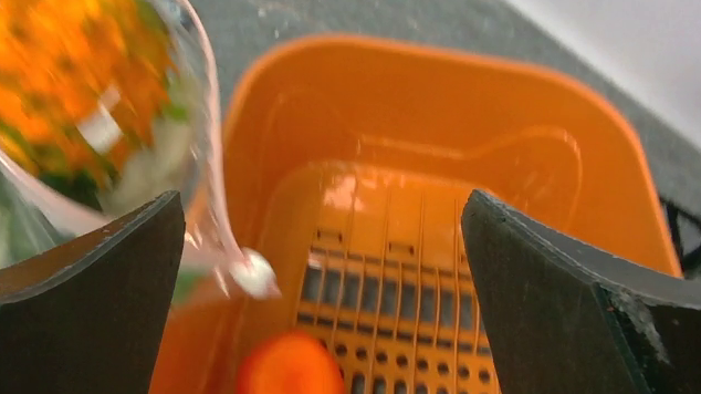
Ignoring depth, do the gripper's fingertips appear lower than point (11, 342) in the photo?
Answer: no
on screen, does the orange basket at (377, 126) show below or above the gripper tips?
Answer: above
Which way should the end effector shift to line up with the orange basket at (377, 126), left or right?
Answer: right
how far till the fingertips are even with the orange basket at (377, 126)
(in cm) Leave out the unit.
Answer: 19.6
